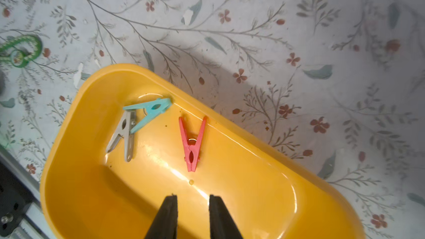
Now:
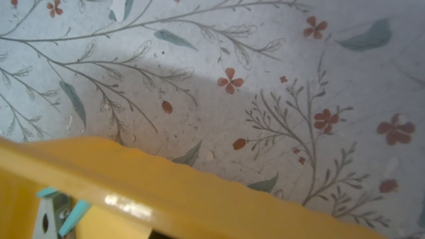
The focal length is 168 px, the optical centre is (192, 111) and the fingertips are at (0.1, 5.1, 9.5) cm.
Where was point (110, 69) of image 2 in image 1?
[174, 50]
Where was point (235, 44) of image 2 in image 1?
[248, 56]
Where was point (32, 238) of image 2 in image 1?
[115, 130]
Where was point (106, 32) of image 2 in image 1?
[177, 29]
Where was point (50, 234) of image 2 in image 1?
[126, 130]
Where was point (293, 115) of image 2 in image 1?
[269, 103]
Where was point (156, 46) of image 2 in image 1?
[203, 45]
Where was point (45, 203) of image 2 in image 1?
[126, 114]
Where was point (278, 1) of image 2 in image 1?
[277, 39]
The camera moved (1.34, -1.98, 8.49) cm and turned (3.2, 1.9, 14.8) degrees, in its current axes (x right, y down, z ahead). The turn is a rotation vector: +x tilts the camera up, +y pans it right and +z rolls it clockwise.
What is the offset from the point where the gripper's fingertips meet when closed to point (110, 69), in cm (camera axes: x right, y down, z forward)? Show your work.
In image 1: (174, 50)
Lens distortion: small
With the camera's turn undone = (174, 50) rotated by (-3.2, -1.9, -14.8) degrees = (155, 67)
Disparity in x = 155 − 110 = 45 px
Pixels from centre = 155 − 192 = -37 px
Depth = (focal length × move right − pixels from centre × move ahead) / disparity = (168 × 1.34 − (-37) × 8.49) / 45 = (225.12 − (-314.13)) / 45 = 539.25 / 45 = 12.0 cm
Right of the camera ≈ -5.9 cm
Down from the camera ≈ -2.8 cm
Offset = (right, down, depth) − fingertips = (-5.9, -2.8, 12.0) − (0.1, 5.1, 9.5) = (-6.0, -7.9, 2.5) cm
If I closed now, would that point be between the fingertips? no
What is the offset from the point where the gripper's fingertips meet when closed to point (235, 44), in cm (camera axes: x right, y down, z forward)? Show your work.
In image 1: (248, 56)
Lens distortion: small, but non-square pixels can throw off triangulation
Depth ≈ 10.3 cm
Right of the camera ≈ 2.6 cm
Down from the camera ≈ -3.8 cm
Offset = (right, down, depth) − fingertips = (2.6, -3.8, 10.3) − (0.1, 5.1, 9.5) = (2.5, -8.9, 0.8) cm
If I closed now, would that point be between the fingertips? no
